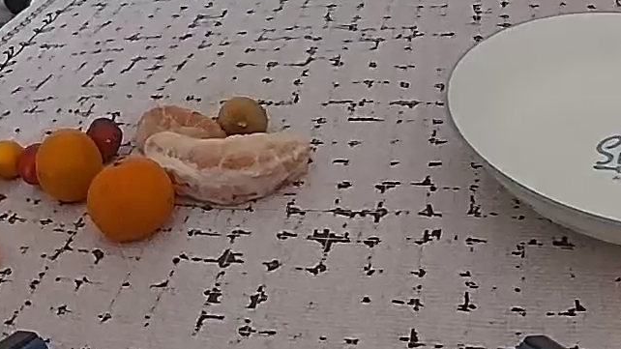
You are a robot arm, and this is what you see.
1. What's the distance to the fruits from the camera position? Answer in millimeters. Number only.
338
2. How wide is one of the fruits from the gripper's point of view? Answer in millimeters. Number only.
43
